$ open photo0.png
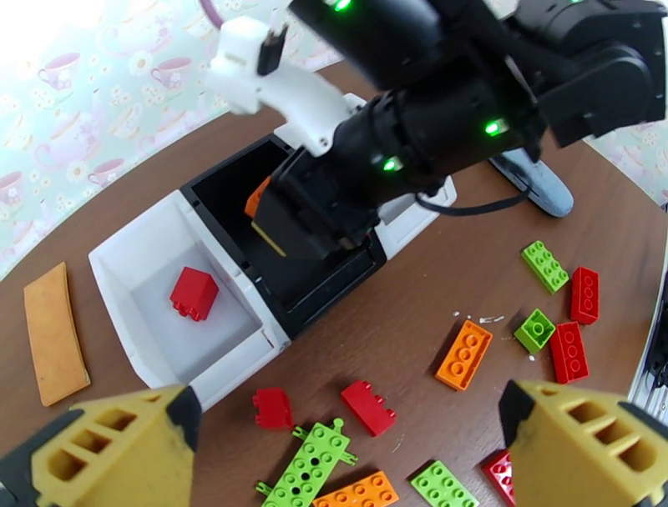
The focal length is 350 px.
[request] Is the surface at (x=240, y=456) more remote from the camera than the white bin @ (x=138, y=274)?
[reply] No.
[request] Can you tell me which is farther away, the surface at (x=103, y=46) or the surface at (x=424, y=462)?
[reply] The surface at (x=103, y=46).
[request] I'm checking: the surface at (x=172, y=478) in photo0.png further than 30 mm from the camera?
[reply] Yes.
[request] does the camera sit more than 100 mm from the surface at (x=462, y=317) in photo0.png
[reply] Yes.
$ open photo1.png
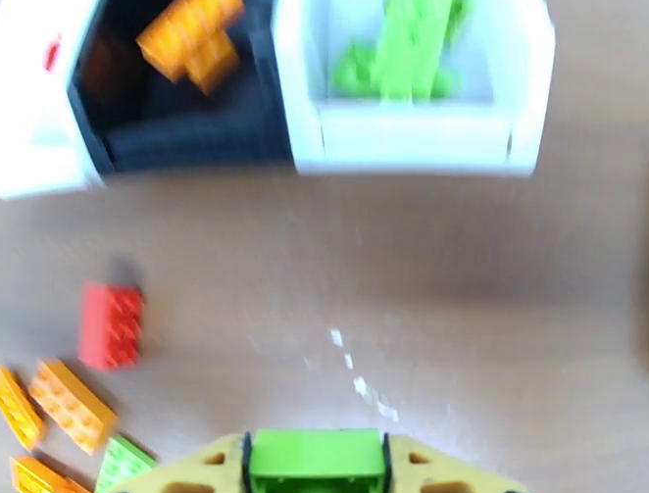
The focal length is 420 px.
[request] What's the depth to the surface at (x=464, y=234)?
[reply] Approx. 209 mm.
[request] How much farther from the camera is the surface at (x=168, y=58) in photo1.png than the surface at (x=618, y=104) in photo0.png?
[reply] 111 mm.
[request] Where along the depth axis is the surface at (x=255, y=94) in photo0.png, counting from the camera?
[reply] Approx. 187 mm.
